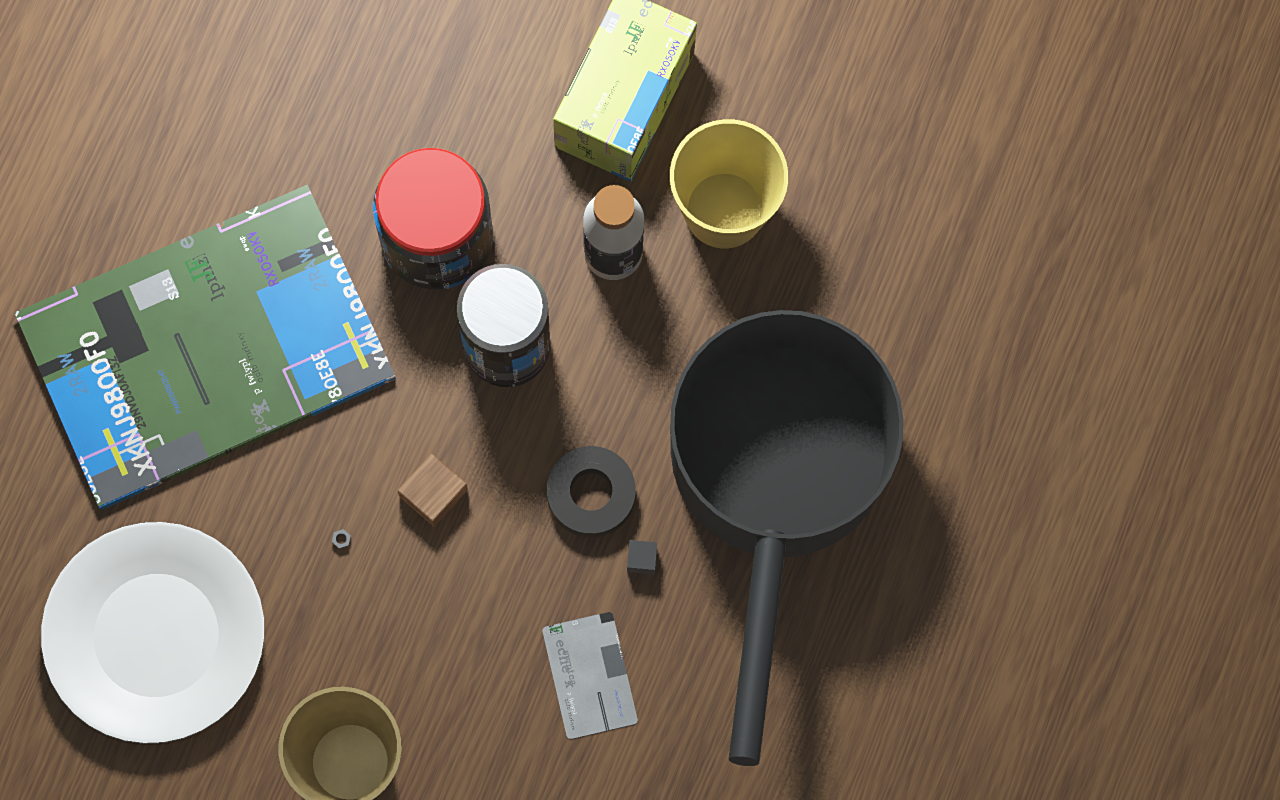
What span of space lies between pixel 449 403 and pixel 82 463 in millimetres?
279

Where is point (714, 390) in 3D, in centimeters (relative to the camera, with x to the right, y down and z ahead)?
(5.6, -0.7, 239.8)

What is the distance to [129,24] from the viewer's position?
8.072 feet

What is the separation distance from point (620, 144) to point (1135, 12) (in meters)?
0.430

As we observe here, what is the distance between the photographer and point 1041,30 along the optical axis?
2.469 meters

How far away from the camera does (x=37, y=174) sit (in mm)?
2433

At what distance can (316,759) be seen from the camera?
91.87 inches

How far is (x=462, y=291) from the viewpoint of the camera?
2.294m

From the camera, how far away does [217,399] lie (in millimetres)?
2384

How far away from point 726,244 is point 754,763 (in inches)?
16.27

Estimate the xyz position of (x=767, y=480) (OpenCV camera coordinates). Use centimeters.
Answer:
(9.6, 6.1, 238.4)

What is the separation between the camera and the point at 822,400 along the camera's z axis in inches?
94.41

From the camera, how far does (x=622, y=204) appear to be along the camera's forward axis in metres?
2.300

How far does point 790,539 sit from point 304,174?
48.2cm
